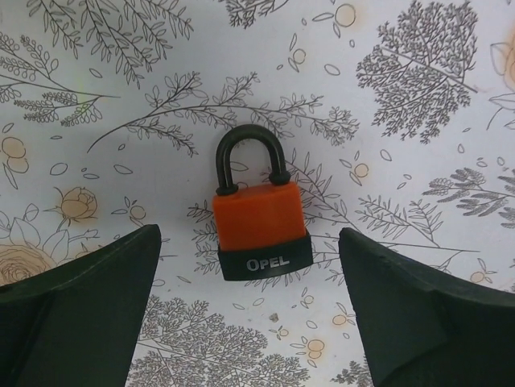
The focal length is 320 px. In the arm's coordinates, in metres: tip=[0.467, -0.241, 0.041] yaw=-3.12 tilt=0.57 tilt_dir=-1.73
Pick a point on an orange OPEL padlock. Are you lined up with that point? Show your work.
Orange OPEL padlock: pixel (263, 235)
Where the gripper would land: (248, 234)
Error right in the image: about 0.007 m
Error up in the image: about 0.000 m
Image right, in the arm's axes = (cos(yaw), sin(yaw)) = (cos(-3.12), sin(-3.12)) = (-1.000, -0.022)
Image up, in the arm's axes = (-sin(yaw), cos(yaw)) = (0.022, -1.000)
Move = error right * image right + error up * image up = 0.007 * (-1.000, -0.022) + 0.000 * (0.022, -1.000) = (-0.007, 0.000) m
Goal = tip + move = (0.467, -0.241) + (-0.007, 0.000) = (0.460, -0.241) m
Length of the move = sqrt((-0.007)^2 + 0.000^2) = 0.007 m
Lined up (within 0.02 m)? 0.007 < 0.02, so yes
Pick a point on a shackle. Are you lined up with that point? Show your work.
Shackle: pixel (279, 176)
Where the gripper would land: (248, 234)
Error right in the image: about 0.016 m
Error up in the image: about 0.026 m
Image right, in the arm's axes = (cos(yaw), sin(yaw)) = (cos(-3.12), sin(-3.12)) = (-1.000, -0.022)
Image up, in the arm's axes = (-sin(yaw), cos(yaw)) = (0.022, -1.000)
Move = error right * image right + error up * image up = 0.016 * (-1.000, -0.022) + 0.026 * (0.022, -1.000) = (-0.015, -0.026) m
Goal = tip + move = (0.467, -0.241) + (-0.015, -0.026) = (0.452, -0.267) m
Length of the move = sqrt((-0.015)^2 + (-0.026)^2) = 0.030 m
Lined up (within 0.02 m)? 0.030 >= 0.02, so no
